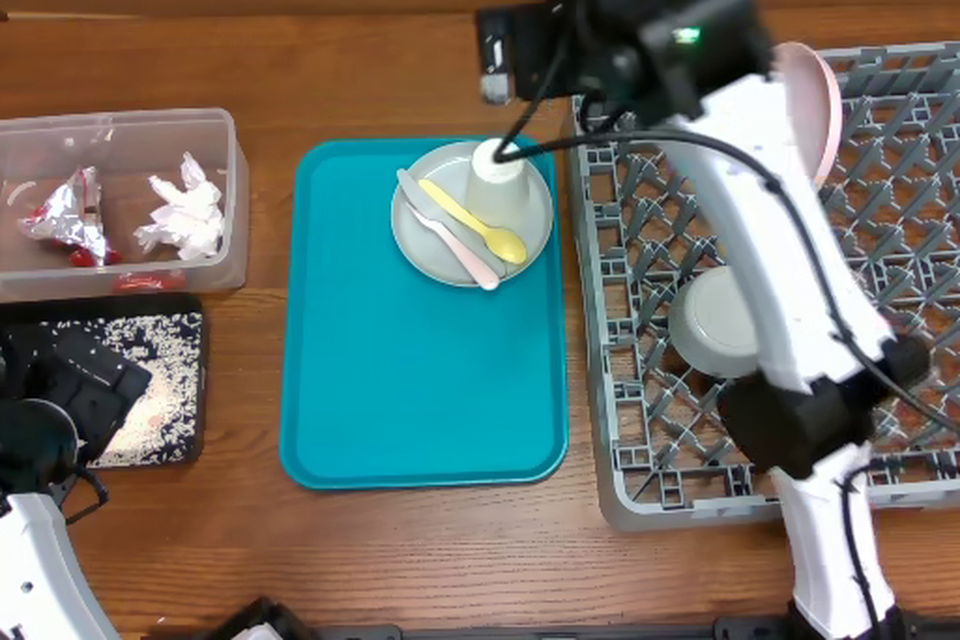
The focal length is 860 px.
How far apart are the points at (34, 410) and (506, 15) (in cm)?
41.3
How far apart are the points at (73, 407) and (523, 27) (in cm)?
40.7
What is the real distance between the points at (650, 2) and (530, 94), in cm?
17.3
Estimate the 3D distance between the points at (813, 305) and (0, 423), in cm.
42.8
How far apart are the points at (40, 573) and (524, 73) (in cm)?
43.6
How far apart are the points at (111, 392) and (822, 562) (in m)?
0.516
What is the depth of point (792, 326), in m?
0.483
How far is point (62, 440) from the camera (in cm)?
52.7
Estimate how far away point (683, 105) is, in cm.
45.8
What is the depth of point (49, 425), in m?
0.517
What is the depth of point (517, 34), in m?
0.616
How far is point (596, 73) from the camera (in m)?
0.492
